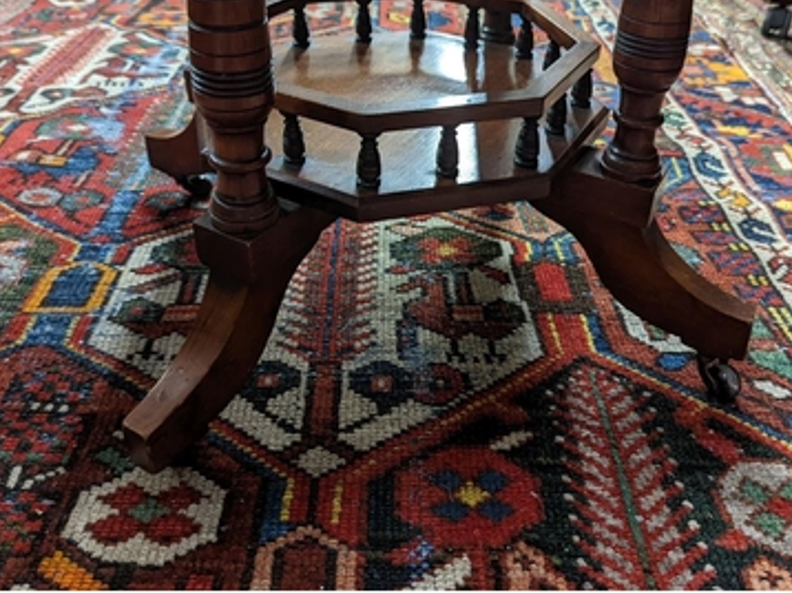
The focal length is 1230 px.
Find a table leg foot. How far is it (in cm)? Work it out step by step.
Location: (647, 264)
Edges: (558, 180), (744, 357)
Apparent span = sqrt((744 - 558)^2 + (357 - 180)^2) = 257 px
Real span ≈ 20.3 cm
Distance = focal length * real span / apparent span = 1230 * 20.3 / 257 = 97.2 cm
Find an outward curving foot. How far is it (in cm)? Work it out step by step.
Location: (222, 335)
Edges: (142, 465), (297, 209)
Apparent span = sqrt((297 - 142)^2 + (465 - 209)^2) = 299 px
Real span ≈ 21.9 cm
Distance = focal length * real span / apparent span = 1230 * 21.9 / 299 = 90.1 cm
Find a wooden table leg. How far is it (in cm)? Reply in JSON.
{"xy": [224, 122], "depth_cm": 85.5}
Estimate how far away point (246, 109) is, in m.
0.849
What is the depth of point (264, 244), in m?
0.892
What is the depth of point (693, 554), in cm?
84.3
